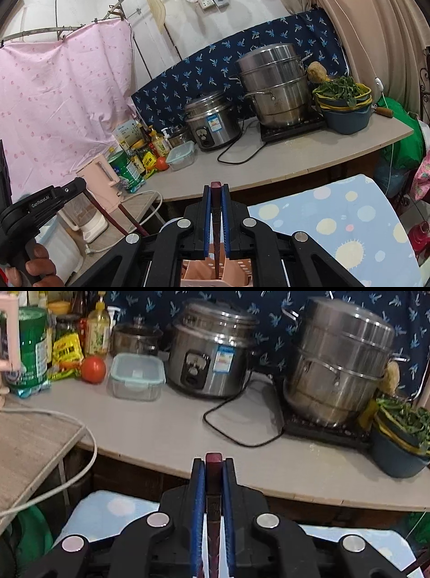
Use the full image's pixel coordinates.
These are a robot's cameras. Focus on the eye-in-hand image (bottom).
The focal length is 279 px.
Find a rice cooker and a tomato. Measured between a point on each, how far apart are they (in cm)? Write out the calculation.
Rice cooker: at (208, 349), depth ≈ 72.9 cm
Tomato: at (93, 369), depth ≈ 72.3 cm
Gap across the image ≈ 32.5 cm
Depth gap = 72.9 - 72.3 = 0.6 cm
Total distance = sqrt(gap across the image^2 + depth gap^2) = sqrt(32.5^2 + 0.6^2) = 32.5 cm
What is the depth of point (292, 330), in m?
0.989
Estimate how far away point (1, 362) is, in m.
0.443
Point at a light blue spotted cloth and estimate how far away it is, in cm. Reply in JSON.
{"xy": [117, 507], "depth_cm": 44.1}
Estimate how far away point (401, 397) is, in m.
0.888
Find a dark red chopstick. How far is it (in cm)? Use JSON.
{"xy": [213, 530], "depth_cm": 11.4}
